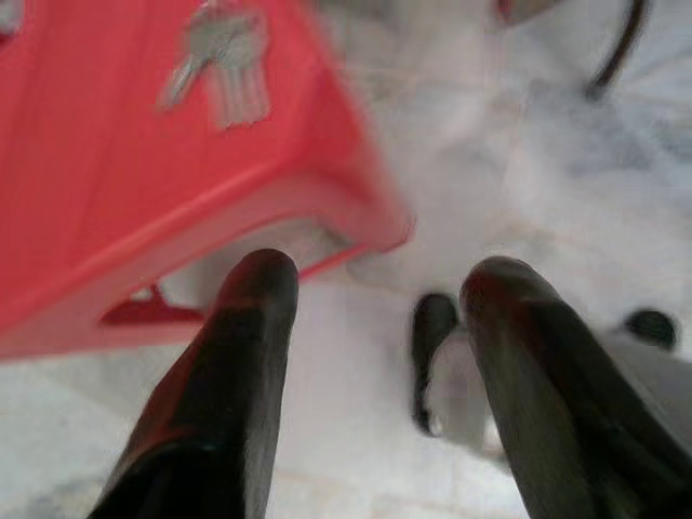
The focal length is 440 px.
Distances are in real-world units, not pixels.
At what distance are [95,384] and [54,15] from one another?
600 millimetres

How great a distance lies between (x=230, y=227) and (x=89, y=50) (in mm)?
101

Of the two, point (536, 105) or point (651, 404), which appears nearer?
point (651, 404)

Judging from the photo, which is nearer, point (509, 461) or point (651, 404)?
point (651, 404)

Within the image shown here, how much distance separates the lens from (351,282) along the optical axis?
2.048ft

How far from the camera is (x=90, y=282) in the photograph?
0.192m

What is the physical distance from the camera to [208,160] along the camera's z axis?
0.185 metres

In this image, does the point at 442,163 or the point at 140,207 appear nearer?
the point at 140,207

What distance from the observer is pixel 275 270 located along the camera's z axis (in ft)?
0.321

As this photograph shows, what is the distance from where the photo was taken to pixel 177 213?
0.613 feet

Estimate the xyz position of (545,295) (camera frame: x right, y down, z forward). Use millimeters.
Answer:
(36, 6, 80)

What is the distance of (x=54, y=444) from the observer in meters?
0.657

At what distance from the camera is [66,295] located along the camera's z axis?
0.193 m

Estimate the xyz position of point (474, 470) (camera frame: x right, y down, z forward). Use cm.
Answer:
(17.5, 29.5, 60.8)

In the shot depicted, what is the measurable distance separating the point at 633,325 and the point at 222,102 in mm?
629

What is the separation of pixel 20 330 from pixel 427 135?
0.541m

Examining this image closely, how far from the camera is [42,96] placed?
194 millimetres

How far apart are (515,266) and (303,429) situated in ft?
1.930

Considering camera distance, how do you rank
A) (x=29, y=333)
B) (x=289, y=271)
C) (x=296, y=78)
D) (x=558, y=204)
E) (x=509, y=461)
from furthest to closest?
(x=558, y=204)
(x=29, y=333)
(x=296, y=78)
(x=289, y=271)
(x=509, y=461)

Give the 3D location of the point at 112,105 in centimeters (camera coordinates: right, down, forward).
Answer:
(-10.4, -6.9, 19.0)

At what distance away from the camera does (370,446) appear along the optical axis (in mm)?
618

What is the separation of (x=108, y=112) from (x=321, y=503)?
600 millimetres

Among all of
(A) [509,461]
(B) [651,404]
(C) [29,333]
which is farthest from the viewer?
(C) [29,333]
